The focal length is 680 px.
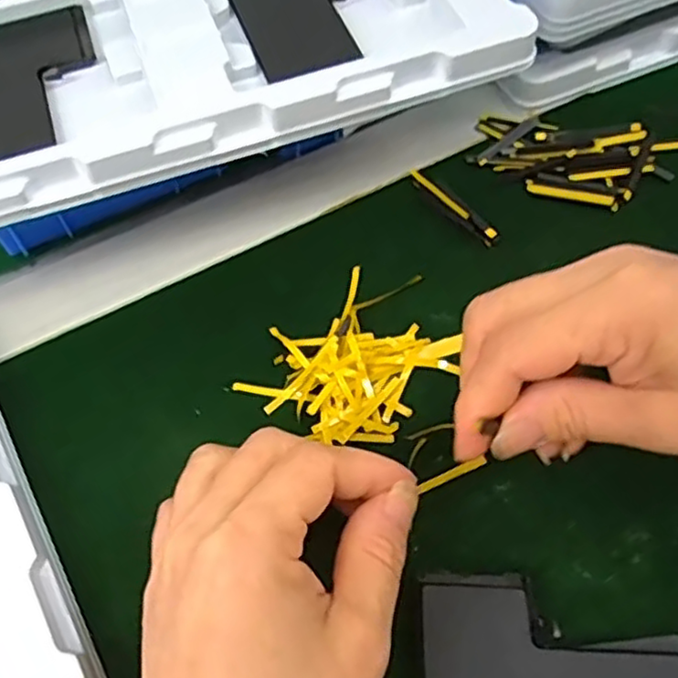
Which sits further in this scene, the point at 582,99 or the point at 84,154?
the point at 582,99

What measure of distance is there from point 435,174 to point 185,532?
22.0 cm

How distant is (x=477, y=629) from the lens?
0.780 feet

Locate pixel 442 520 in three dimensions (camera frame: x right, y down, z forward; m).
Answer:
(0.040, 0.070, 0.267)

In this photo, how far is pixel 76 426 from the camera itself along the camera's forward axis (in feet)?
0.931

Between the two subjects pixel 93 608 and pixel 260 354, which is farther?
pixel 260 354

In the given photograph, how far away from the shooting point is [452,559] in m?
0.258

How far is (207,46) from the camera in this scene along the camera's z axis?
281 mm

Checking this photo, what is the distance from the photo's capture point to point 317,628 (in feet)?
0.611

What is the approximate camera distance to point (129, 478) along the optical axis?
27.2cm

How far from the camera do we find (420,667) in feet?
0.764

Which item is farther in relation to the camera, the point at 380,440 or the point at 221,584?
the point at 380,440

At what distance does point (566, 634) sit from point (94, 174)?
0.241 meters

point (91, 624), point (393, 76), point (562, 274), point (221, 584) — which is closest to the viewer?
point (221, 584)

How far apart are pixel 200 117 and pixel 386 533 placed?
6.68 inches

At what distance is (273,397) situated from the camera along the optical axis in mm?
291

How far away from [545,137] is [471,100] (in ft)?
0.146

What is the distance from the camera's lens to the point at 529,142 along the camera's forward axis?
1.170 ft

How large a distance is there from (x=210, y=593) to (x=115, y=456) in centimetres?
11.5

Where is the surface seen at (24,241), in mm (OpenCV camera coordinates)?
(-153, -47, 322)

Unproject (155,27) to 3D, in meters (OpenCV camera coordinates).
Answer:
(-0.079, -0.133, 0.288)

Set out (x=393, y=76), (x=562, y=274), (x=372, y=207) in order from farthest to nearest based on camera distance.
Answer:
(x=372, y=207) → (x=393, y=76) → (x=562, y=274)

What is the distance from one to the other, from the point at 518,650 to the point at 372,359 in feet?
0.403
